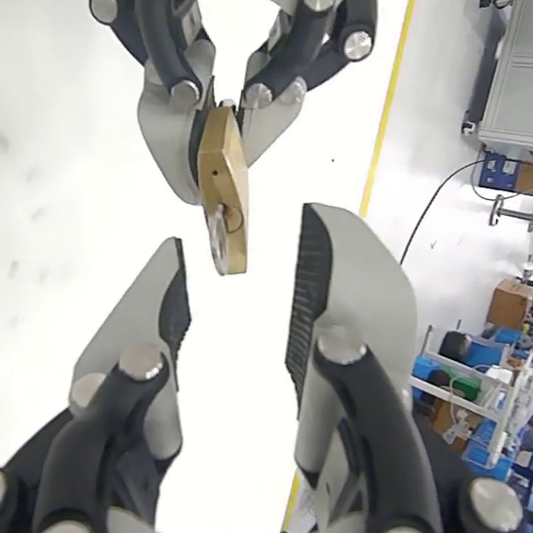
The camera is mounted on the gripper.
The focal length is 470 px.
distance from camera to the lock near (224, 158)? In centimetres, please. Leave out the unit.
13.5
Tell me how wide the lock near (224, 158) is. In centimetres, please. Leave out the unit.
1.5
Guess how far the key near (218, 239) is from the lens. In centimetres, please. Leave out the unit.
14.8
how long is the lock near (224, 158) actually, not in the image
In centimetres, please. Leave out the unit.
5.3
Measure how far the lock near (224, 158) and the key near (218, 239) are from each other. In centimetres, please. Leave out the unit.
2.7
